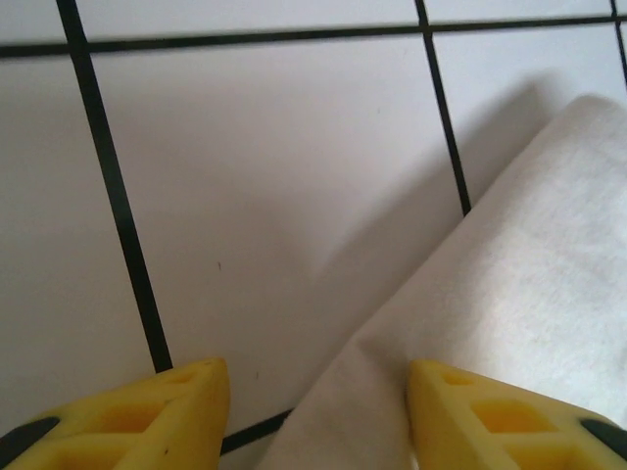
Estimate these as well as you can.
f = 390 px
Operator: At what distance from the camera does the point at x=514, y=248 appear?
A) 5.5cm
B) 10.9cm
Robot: B
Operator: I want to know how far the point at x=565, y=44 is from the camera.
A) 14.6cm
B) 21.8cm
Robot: A
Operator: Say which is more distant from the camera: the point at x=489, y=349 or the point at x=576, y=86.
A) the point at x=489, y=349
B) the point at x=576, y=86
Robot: B
